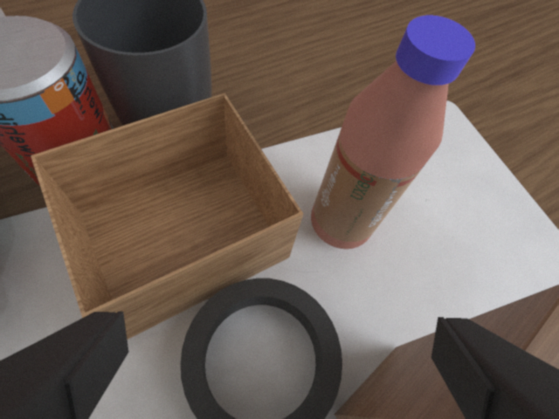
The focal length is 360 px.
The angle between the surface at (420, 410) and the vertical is 0 deg.
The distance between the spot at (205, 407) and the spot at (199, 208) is 14.8 cm.
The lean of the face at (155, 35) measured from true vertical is 2 deg.
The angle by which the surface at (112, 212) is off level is 0 deg.
